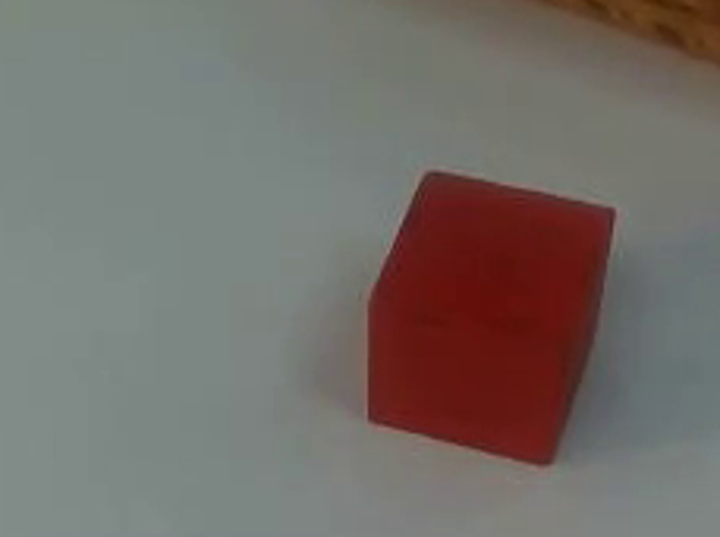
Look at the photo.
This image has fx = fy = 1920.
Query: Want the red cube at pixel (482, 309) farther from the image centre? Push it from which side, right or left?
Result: left
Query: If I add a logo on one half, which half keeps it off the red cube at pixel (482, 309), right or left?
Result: left
